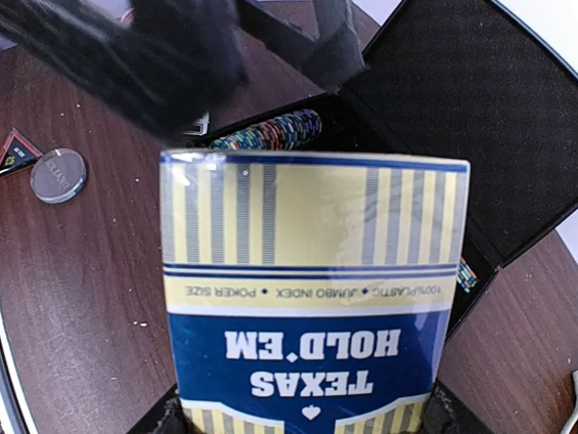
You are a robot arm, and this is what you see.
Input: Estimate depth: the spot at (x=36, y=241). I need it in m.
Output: approximately 0.262 metres
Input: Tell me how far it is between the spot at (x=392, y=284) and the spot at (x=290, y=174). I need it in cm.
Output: approximately 3.1 centimetres
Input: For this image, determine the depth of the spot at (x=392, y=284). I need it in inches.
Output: approximately 2.8 inches
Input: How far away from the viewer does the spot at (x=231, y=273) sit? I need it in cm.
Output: approximately 6.8 centimetres
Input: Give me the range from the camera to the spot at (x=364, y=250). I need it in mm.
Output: approximately 68 millimetres
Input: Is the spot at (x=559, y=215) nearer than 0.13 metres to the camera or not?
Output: no
